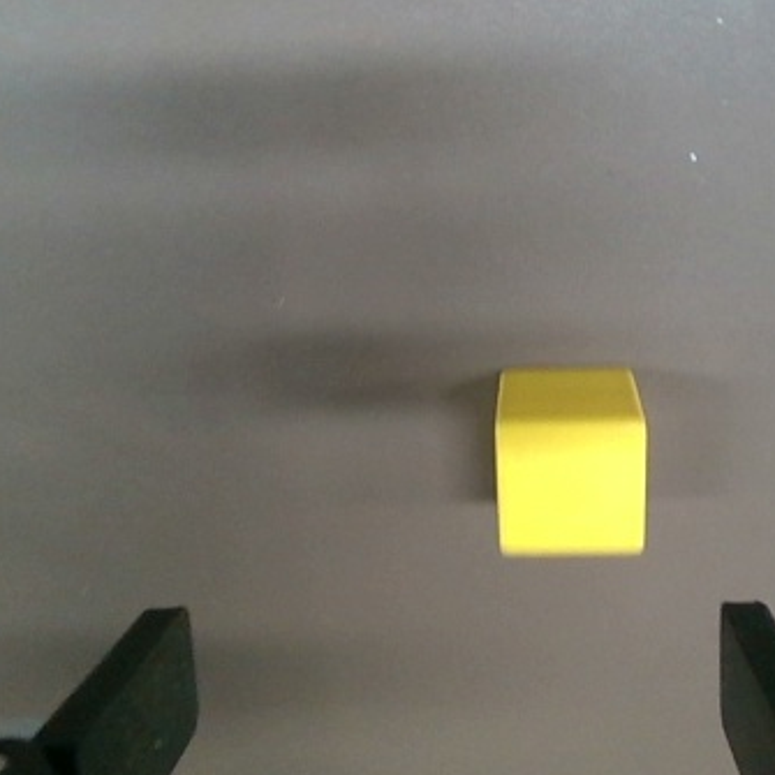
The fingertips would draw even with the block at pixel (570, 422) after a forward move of 5 inches.
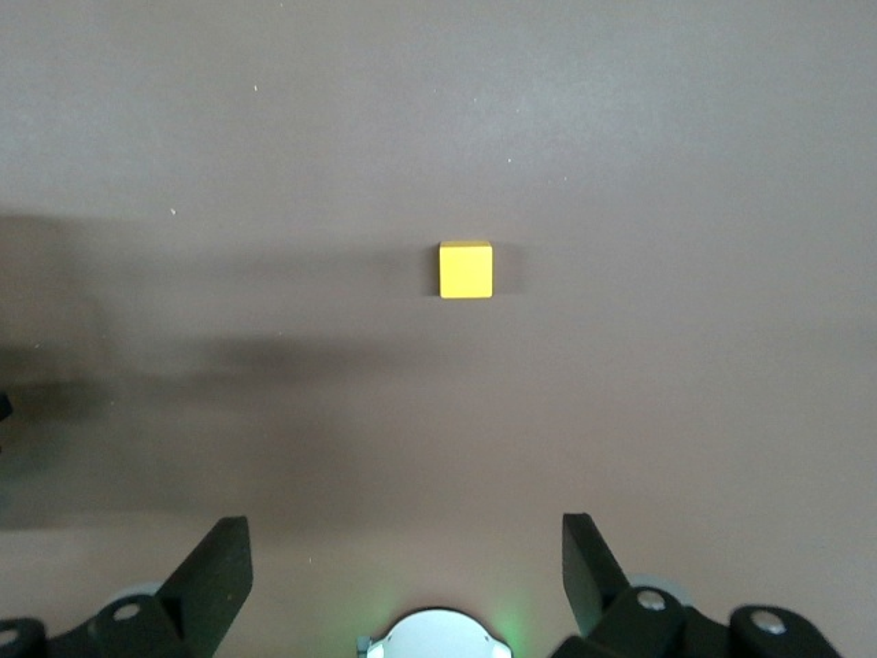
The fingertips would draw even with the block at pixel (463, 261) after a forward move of 14 inches.
